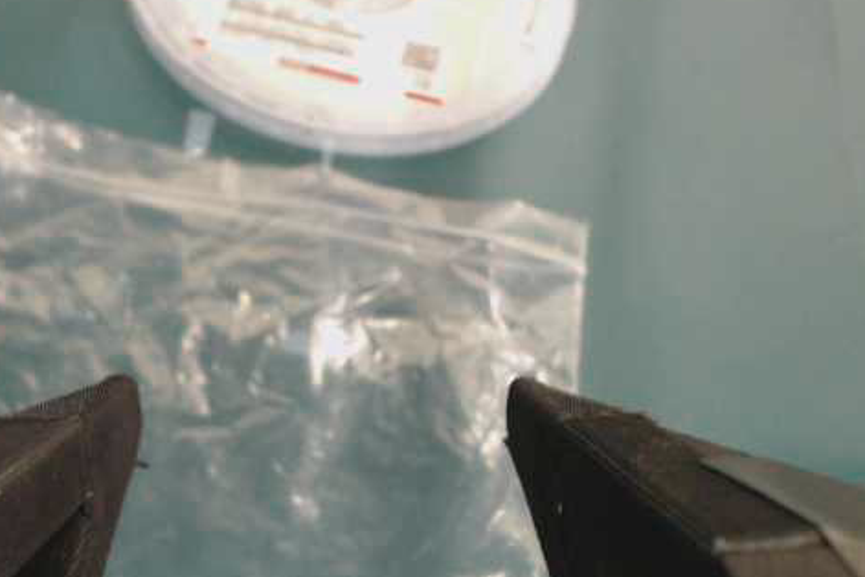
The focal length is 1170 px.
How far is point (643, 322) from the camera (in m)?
0.395
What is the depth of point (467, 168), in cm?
41.8
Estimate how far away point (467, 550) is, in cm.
34.3
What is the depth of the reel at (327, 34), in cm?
43.9
